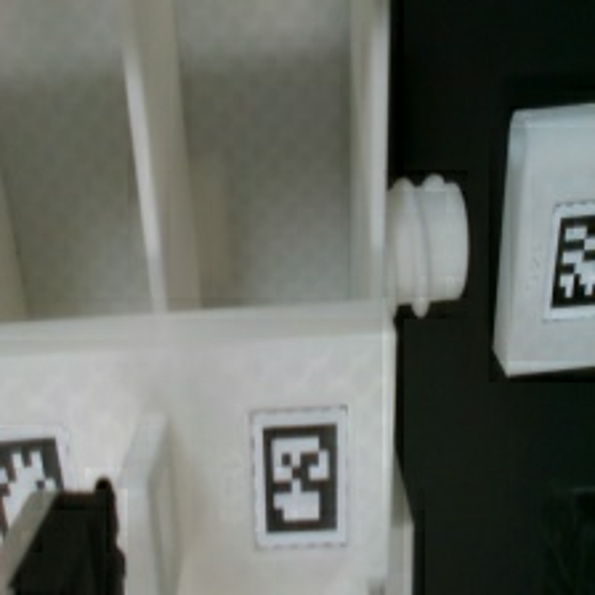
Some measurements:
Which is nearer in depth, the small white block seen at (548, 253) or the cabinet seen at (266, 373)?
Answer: The cabinet.
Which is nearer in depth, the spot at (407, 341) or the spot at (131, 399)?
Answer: The spot at (131, 399).
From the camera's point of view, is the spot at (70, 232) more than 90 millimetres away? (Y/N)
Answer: Y.
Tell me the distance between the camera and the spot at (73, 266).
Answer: 157 millimetres.
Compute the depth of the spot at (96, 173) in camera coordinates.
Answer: 150 millimetres.
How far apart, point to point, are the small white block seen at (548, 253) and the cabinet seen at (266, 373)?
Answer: 109 millimetres.
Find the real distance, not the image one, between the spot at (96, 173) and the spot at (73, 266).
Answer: 23 millimetres.
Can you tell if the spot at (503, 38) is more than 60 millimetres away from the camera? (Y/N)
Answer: Y.
